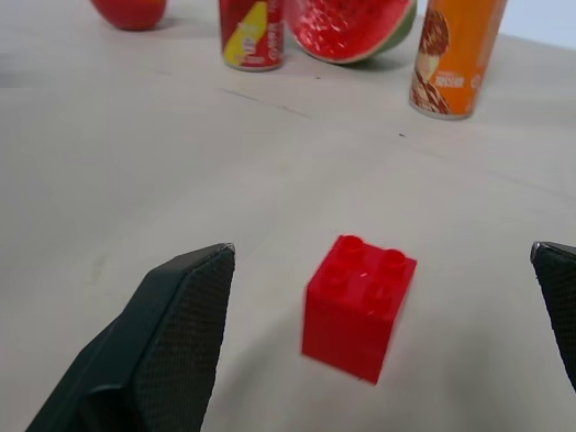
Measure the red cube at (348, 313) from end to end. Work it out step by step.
Real span ≈ 4.6 cm
Edge pixels: (331, 366), (372, 245)
Span in pixels = √((372 - 331)² + (366 - 245)²) = 128 px
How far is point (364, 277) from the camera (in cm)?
14.7
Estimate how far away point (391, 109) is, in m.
0.35
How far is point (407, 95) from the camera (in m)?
0.37
